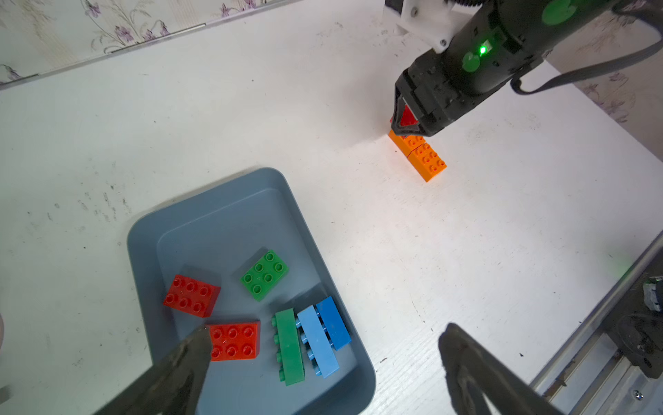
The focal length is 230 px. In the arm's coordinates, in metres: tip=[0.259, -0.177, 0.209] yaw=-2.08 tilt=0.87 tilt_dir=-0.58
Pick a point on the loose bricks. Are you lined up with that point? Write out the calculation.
Loose bricks: pixel (263, 275)
Spot straight below the gripper: (314, 318)
Offset right in the picture ~ -0.058 m
Offset up in the picture ~ 0.042 m
Picture right, in the arm's axes = (cos(yaw), sin(yaw)) = (cos(-2.08), sin(-2.08)) = (-0.487, -0.873)
Picture up, in the arm's axes = (-sin(yaw), cos(yaw)) = (0.873, -0.487)
Move = offset right * picture right + offset up * picture up = -0.058 * (-0.487, -0.873) + 0.042 * (0.873, -0.487) = (0.065, 0.030) m
New position = tip + move = (0.259, -0.177) + (0.065, 0.030) = (0.324, -0.147) m
Length of the move = sqrt(0.065**2 + 0.030**2) = 0.072 m
Lined up (within 0.02 m)? 0.072 >= 0.02, so no
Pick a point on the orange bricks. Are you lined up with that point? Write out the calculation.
Orange bricks: pixel (420, 154)
Spot straight below the gripper: (314, 318)
Offset right in the picture ~ 0.158 m
Offset up in the picture ~ 0.212 m
Picture right, in the arm's axes = (cos(yaw), sin(yaw)) = (cos(-2.08), sin(-2.08)) = (-0.487, -0.873)
Picture up, in the arm's axes = (-sin(yaw), cos(yaw)) = (0.873, -0.487)
Move = offset right * picture right + offset up * picture up = 0.158 * (-0.487, -0.873) + 0.212 * (0.873, -0.487) = (0.108, -0.241) m
New position = tip + move = (0.259, -0.177) + (0.108, -0.241) = (0.367, -0.418) m
Length of the move = sqrt(0.108**2 + (-0.241)**2) = 0.264 m
Lined up (within 0.02 m)? 0.264 >= 0.02, so no
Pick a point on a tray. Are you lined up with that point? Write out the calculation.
Tray: pixel (144, 230)
Spot straight below the gripper: (314, 318)
Offset right in the picture ~ -0.199 m
Offset up in the picture ~ 0.088 m
Picture right, in the arm's axes = (cos(yaw), sin(yaw)) = (cos(-2.08), sin(-2.08)) = (-0.487, -0.873)
Picture up, in the arm's axes = (-sin(yaw), cos(yaw)) = (0.873, -0.487)
Move = offset right * picture right + offset up * picture up = -0.199 * (-0.487, -0.873) + 0.088 * (0.873, -0.487) = (0.174, 0.131) m
New position = tip + move = (0.259, -0.177) + (0.174, 0.131) = (0.433, -0.046) m
Length of the move = sqrt(0.174**2 + 0.131**2) = 0.218 m
Lined up (within 0.02 m)? 0.218 >= 0.02, so no
